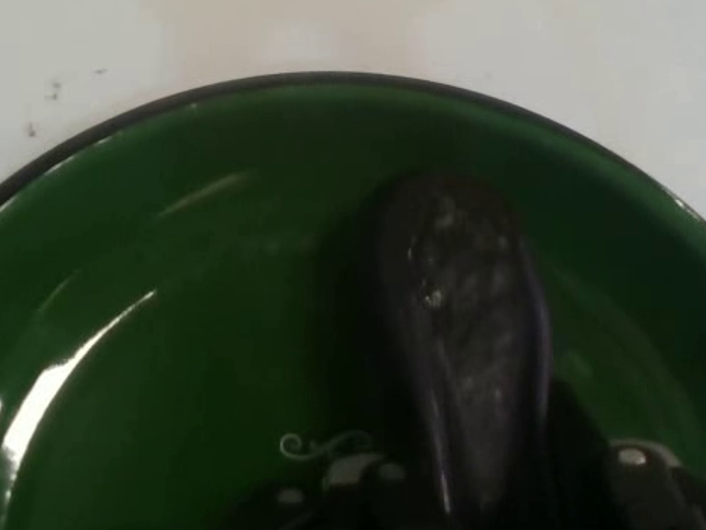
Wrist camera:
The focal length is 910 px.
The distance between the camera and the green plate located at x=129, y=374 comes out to 21.4 centimetres.
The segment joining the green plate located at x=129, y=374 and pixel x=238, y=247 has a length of 4.1 centimetres.
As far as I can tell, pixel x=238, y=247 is 22.9 centimetres from the camera.
